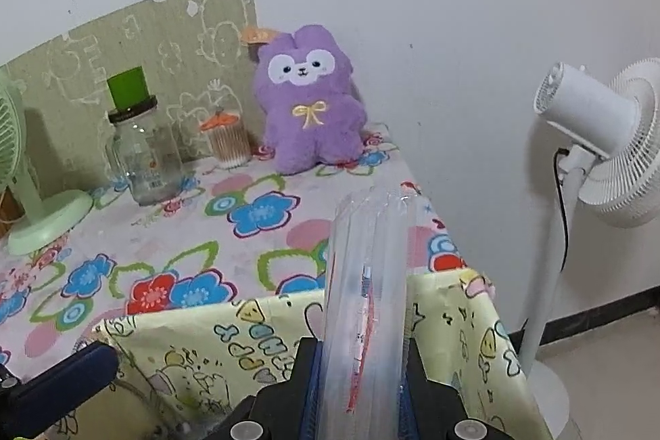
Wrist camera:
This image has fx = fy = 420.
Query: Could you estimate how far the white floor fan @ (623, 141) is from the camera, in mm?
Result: It's about 514 mm away.
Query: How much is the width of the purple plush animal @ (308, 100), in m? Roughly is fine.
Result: It measures about 0.13 m.
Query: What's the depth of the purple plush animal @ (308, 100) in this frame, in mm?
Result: 506 mm.
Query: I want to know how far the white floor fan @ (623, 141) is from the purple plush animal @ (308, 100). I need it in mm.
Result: Estimated: 460 mm.
